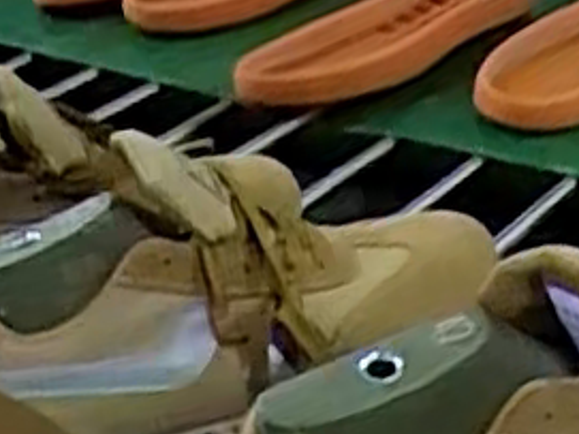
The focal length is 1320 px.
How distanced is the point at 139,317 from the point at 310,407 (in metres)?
0.150

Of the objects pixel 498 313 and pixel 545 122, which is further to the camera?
pixel 545 122

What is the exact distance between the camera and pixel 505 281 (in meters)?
0.495

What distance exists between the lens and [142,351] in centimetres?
60.5

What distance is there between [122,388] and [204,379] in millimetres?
37

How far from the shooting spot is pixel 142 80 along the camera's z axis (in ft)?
3.412

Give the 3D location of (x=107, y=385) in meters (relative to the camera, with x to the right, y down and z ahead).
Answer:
(-0.081, 0.076, 0.602)

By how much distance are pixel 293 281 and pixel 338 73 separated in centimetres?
37.2

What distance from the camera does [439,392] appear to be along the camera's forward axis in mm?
482

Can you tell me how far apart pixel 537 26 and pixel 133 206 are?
1.524ft

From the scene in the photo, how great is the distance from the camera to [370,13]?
42.33 inches

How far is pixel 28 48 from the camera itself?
1.111 metres

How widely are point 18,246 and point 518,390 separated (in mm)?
246

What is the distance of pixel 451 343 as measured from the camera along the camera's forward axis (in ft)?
1.604

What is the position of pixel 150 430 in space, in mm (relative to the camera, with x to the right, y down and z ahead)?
(-64, 99, 615)

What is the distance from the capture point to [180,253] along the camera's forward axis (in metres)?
0.613

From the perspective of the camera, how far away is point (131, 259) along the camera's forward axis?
0.605 metres

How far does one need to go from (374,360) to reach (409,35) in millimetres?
600

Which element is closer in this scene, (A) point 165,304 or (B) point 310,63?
(A) point 165,304

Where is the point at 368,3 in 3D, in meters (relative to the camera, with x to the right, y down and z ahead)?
(0.065, -0.175, 1.082)

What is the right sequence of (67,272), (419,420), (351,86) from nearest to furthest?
(419,420)
(67,272)
(351,86)

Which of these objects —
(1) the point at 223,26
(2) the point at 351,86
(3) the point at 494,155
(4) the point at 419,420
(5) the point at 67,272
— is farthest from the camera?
(1) the point at 223,26

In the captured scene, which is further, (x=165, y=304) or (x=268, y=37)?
(x=268, y=37)
